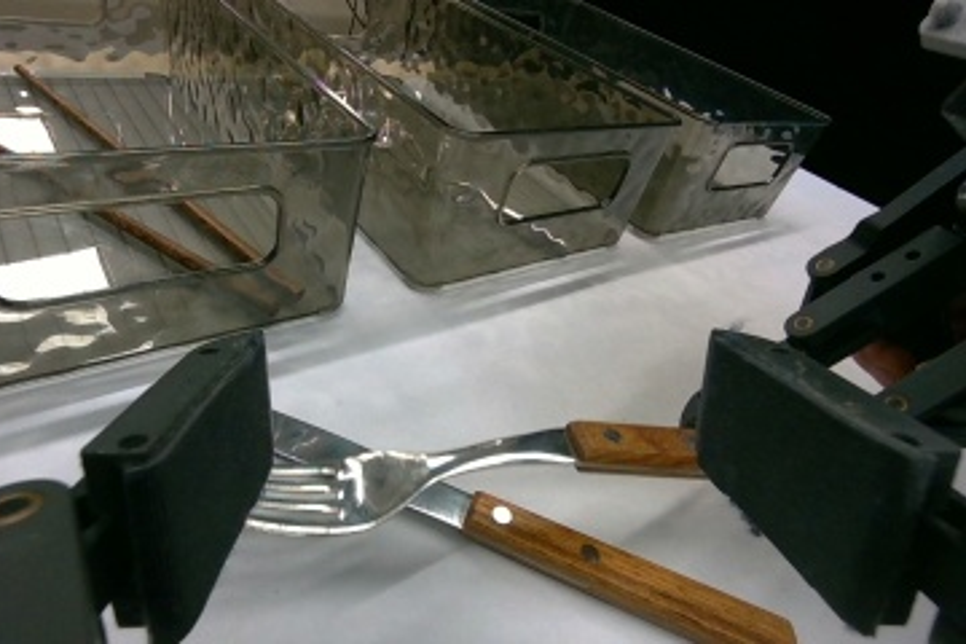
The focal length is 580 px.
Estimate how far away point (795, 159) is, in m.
0.397
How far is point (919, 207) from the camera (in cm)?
17.1
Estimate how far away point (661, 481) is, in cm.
20.7
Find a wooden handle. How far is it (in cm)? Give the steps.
Location: (672, 599)
Edge pixels: (619, 604), (638, 559)
Apparent span = √((638 − 619)² + (604 − 559)²) = 49 px
Real span ≈ 1.3 cm
Distance = focal length × real span / apparent span = 580 × 1.3 / 49 = 15.4 cm
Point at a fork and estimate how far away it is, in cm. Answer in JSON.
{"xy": [331, 497], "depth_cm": 16.1}
